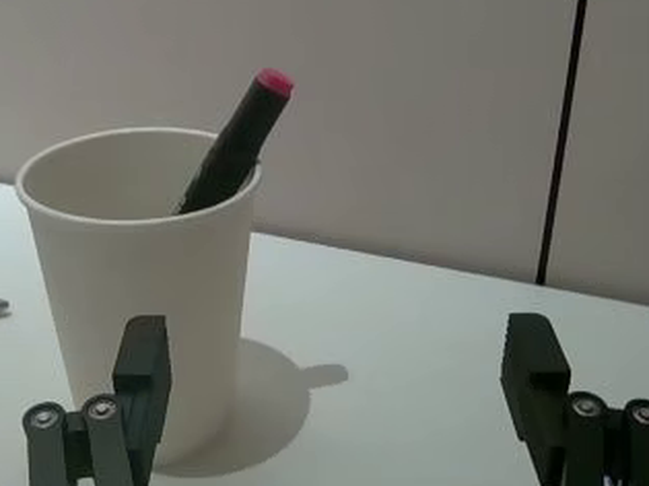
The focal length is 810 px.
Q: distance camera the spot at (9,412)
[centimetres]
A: Approximately 34.1 centimetres.
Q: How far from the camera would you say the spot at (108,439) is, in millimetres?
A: Approximately 151 millimetres.
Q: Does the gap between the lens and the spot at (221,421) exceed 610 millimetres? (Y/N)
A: N.
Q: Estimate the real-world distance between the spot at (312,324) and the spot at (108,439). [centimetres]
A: My estimate is 26.2 centimetres.
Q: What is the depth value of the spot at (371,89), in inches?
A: About 17.1 inches from the camera.
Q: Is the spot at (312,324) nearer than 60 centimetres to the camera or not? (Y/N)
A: Y.
